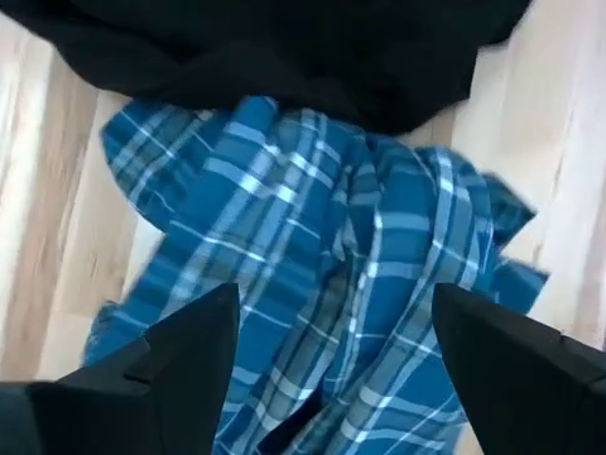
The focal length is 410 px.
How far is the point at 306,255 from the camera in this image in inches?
6.10

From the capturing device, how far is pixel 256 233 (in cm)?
15.0

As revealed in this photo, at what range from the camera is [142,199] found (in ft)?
0.703

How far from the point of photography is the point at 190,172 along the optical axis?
0.651 feet

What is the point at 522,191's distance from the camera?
28.0 cm

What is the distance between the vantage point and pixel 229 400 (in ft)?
0.516

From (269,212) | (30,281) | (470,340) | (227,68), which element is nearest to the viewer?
(470,340)

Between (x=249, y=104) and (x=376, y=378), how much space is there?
0.408ft

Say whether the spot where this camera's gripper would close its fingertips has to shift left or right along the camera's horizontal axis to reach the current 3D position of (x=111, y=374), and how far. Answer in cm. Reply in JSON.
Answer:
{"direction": "left", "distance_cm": 3.6}

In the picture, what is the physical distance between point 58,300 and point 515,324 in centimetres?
27.6

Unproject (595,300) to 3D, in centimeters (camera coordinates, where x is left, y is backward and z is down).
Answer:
(-20.0, -28.1, 5.0)

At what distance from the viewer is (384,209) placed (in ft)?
0.526

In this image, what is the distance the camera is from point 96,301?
26.6cm

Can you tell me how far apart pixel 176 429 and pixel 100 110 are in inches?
10.07

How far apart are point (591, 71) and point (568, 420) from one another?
0.307 meters

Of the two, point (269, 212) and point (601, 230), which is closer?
point (269, 212)

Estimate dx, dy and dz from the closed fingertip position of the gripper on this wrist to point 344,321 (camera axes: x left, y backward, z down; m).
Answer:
(-0.008, -0.049, 0.016)

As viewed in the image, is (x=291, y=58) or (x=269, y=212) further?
(x=291, y=58)

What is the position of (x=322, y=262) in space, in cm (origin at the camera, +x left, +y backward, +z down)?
(-0.7, -15.8, 1.3)

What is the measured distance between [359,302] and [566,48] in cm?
25.2

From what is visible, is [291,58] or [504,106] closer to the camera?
[291,58]

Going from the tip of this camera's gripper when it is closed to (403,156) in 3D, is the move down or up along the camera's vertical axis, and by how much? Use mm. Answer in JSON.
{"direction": "up", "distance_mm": 52}

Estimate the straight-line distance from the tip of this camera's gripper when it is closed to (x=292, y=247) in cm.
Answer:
4.7

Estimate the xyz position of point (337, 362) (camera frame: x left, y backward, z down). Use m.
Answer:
(-0.014, -0.163, 0.054)

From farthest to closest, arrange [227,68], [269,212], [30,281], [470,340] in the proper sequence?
[30,281] → [227,68] → [269,212] → [470,340]

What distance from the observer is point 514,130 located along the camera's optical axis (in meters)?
0.280
